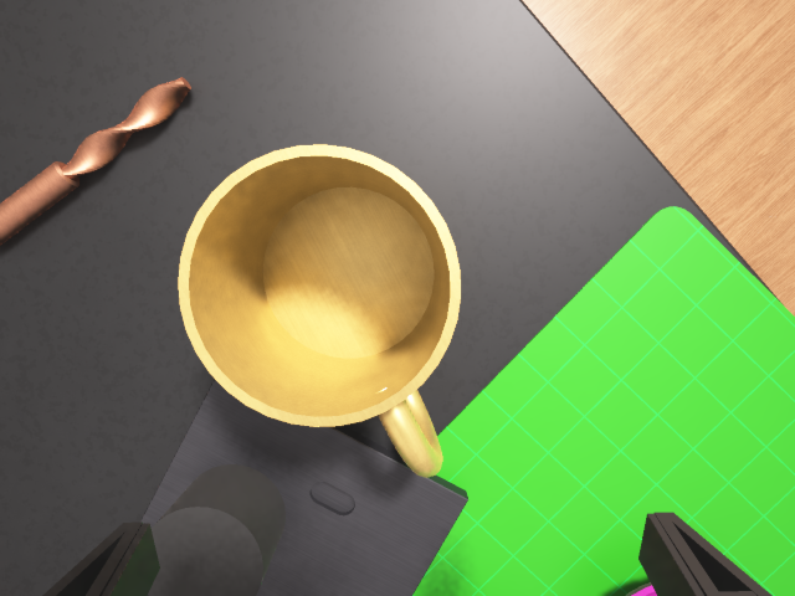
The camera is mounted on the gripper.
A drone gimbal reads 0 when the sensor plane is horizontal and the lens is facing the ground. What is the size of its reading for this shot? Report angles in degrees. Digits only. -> 6
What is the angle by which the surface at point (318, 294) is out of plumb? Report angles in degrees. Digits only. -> 90
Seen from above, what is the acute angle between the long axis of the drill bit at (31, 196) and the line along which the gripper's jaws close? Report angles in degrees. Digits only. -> 35
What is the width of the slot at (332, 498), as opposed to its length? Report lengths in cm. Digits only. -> 1
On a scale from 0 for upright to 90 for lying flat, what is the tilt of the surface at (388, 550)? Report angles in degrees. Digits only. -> 90
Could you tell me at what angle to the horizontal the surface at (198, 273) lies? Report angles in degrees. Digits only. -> 90
